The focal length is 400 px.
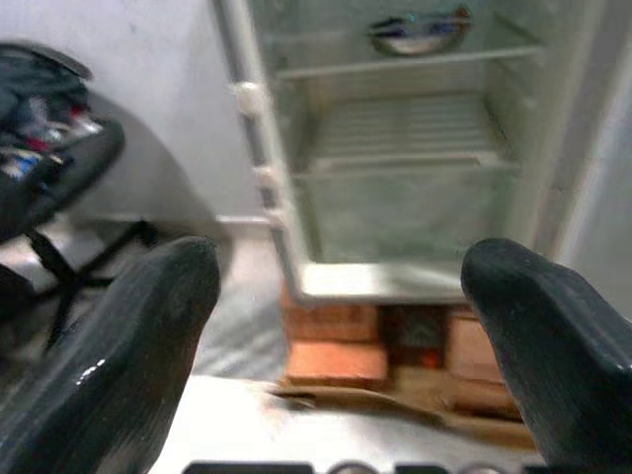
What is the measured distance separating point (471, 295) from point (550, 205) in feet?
1.853

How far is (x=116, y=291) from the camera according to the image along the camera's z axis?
0.068m

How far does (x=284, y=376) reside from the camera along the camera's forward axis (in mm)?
902

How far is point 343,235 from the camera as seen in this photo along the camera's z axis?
81.9 cm

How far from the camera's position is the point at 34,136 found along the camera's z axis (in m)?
0.890

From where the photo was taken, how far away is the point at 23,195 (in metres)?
0.789

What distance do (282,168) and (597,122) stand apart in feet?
1.367

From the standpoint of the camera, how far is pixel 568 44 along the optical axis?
0.499m

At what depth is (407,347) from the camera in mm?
955

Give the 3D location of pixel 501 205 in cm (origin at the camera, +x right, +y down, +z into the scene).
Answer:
(33.5, -5.7, 73.0)

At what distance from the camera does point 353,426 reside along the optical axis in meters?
0.838

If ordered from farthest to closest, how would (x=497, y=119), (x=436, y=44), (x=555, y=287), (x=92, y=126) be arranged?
(x=92, y=126) > (x=497, y=119) > (x=436, y=44) > (x=555, y=287)

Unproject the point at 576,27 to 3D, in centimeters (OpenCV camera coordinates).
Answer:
(31.4, -25.6, 48.2)

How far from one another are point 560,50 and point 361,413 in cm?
74.2

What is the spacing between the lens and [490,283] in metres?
0.088

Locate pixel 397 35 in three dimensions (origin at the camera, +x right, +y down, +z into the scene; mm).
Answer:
(118, -300, 591)

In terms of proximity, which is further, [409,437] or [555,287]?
[409,437]

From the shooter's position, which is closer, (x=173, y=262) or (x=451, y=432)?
(x=173, y=262)

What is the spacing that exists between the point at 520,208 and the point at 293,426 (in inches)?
24.62

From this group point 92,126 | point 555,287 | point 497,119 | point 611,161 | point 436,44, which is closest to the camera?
point 555,287

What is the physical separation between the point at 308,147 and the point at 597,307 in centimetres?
73.0

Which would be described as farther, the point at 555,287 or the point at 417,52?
the point at 417,52

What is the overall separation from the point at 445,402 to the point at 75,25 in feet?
4.024
